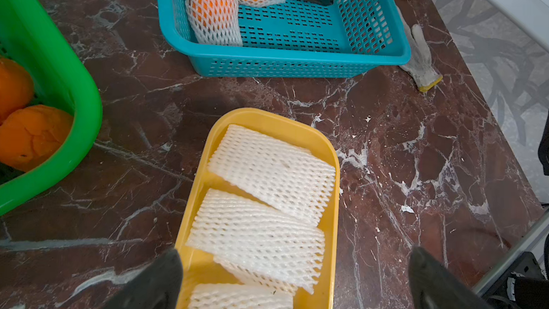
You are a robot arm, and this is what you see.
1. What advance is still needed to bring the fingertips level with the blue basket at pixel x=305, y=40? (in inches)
That'd be 15.6 in.
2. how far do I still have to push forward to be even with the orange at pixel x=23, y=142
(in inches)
Approximately 4.3 in.
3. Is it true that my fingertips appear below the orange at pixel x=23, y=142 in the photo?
Yes.
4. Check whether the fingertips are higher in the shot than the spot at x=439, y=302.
Yes.
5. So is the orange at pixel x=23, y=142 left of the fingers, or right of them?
That's left.
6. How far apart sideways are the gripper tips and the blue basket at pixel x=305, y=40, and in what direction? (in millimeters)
Probably 23 mm right.
